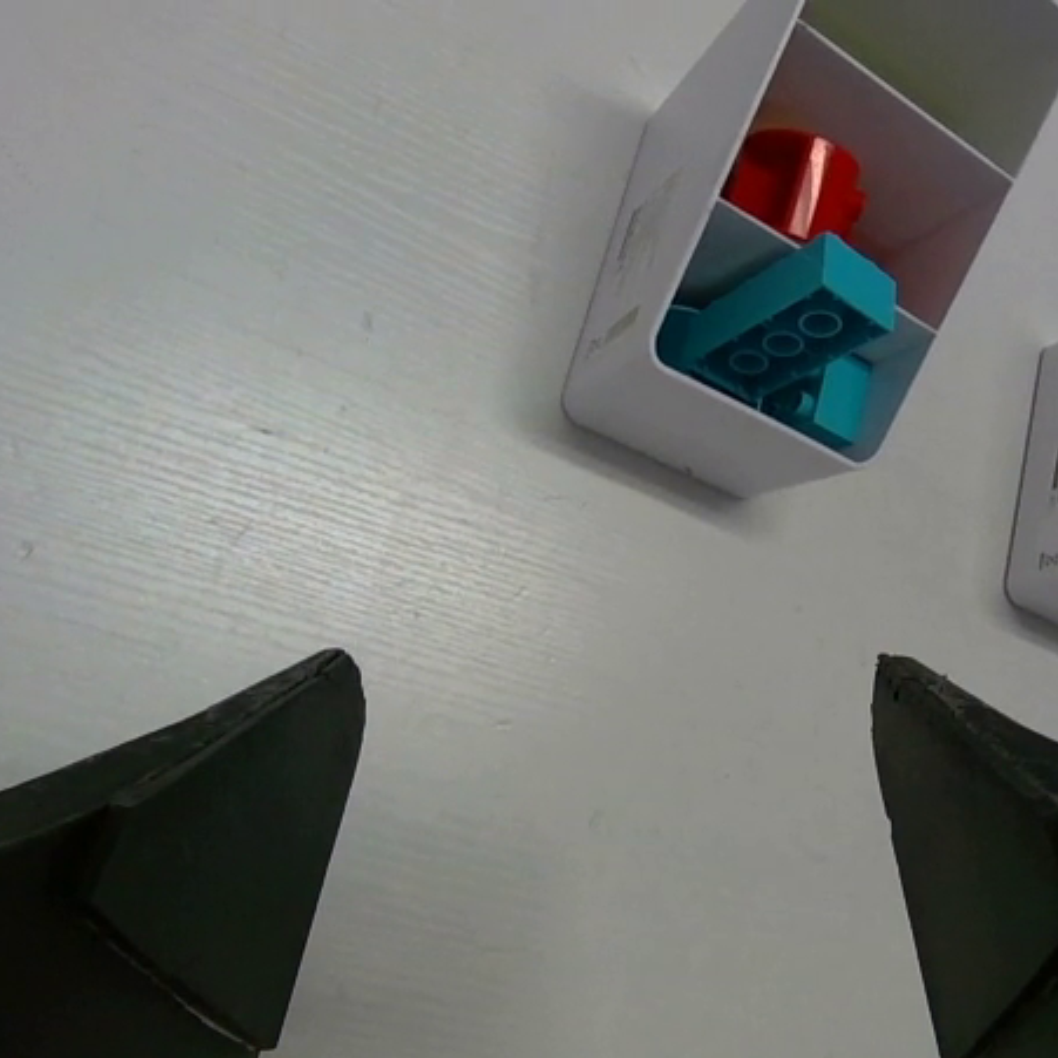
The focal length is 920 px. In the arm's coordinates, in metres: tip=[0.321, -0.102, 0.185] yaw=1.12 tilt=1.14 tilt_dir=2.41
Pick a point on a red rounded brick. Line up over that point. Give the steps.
Red rounded brick: at (798, 177)
Where the gripper would land: (361, 704)
Error right in the image ≈ 0.100 m
Error up in the image ≈ 0.162 m
Image right, in the arm's axes = (cos(yaw), sin(yaw)) = (cos(1.12), sin(1.12)) = (0.436, 0.900)
Image up, in the arm's axes = (-sin(yaw), cos(yaw)) = (-0.900, 0.436)
Move = error right × image right + error up × image up = 0.100 × (0.436, 0.900) + 0.162 × (-0.900, 0.436) = (-0.102, 0.161) m
Target = tip + move = (0.321, -0.102) + (-0.102, 0.161) = (0.219, 0.059) m
Distance to move = √((-0.102)² + 0.161²) = 0.191 m
Lined up to begin with (within 0.02 m)? 0.191 ≥ 0.02, so no
